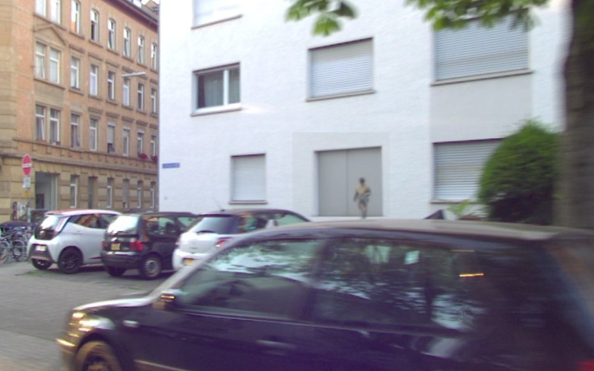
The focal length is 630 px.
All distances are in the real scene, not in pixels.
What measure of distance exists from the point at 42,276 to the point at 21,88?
2131 centimetres

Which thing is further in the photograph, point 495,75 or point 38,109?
point 38,109

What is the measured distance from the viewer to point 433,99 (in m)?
15.7

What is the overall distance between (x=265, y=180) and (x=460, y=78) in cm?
602

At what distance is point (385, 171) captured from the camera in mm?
16308

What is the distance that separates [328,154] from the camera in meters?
17.3

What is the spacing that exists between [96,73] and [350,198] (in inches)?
1070

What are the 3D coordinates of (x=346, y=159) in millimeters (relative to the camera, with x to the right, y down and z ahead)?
(1247, -670, 16998)

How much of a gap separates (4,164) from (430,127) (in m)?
23.1

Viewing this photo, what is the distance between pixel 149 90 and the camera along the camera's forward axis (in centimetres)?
4623

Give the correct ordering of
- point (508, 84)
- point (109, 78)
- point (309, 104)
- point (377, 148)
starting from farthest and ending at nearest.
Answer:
point (109, 78) → point (309, 104) → point (377, 148) → point (508, 84)

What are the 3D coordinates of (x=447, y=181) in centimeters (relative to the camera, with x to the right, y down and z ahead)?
(347, -9, 1556)

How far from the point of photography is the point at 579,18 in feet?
15.6

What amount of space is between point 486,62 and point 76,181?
27934 mm

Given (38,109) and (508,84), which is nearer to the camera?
(508,84)

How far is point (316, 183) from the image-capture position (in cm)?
1752

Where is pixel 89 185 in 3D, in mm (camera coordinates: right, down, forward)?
(-13030, -14, 38389)

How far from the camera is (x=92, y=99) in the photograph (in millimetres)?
38179

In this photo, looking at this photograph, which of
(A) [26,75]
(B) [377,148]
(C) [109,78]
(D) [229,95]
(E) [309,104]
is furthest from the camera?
(C) [109,78]

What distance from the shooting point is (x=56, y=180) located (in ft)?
114

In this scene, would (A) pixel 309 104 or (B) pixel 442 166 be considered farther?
(A) pixel 309 104

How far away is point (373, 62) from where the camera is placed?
54.7 feet

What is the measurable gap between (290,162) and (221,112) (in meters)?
2.99
